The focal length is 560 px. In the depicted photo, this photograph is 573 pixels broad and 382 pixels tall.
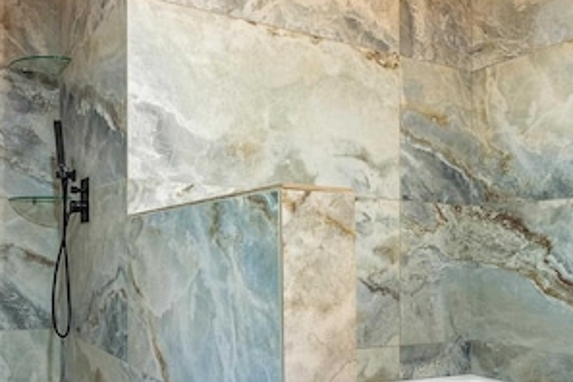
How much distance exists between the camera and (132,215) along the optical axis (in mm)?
1735

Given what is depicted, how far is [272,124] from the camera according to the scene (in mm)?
2149

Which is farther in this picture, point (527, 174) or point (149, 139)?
point (527, 174)

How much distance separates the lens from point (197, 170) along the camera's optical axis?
1927 millimetres

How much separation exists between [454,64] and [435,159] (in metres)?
0.44

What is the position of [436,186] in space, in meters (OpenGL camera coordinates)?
(0.62, 0.01, -2.59)

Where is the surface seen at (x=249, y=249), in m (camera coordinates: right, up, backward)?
(-0.08, -0.13, -1.21)

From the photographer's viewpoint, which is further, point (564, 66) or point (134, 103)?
point (564, 66)

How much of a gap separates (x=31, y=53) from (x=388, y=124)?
1.60 metres

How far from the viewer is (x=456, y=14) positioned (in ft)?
9.00

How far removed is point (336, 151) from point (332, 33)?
46 cm

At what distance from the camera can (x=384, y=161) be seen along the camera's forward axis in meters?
2.45

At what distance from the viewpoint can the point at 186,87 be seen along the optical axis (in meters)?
1.92

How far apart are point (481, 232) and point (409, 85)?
710 millimetres

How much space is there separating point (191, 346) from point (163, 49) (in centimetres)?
100

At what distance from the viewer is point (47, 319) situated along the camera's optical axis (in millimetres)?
2379

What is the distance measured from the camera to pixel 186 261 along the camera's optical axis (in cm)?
145

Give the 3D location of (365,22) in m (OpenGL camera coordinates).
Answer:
(0.29, 0.67, -2.44)

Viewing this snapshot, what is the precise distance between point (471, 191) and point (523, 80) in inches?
19.2

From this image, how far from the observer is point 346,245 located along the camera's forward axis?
121 centimetres

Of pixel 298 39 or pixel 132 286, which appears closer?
pixel 132 286
